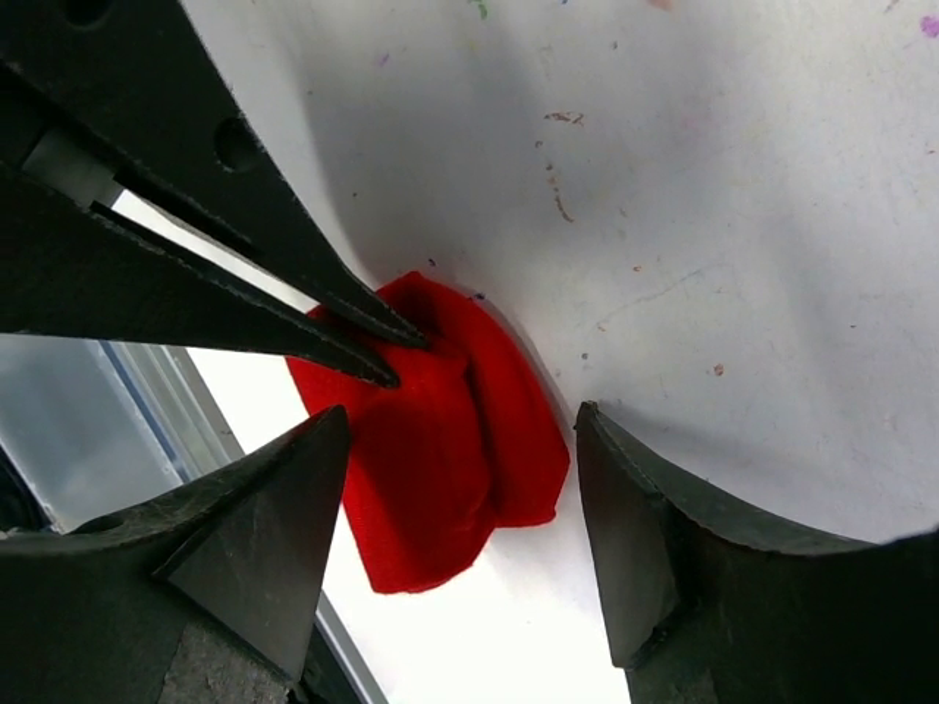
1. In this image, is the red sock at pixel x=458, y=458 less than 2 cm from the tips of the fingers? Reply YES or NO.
YES.
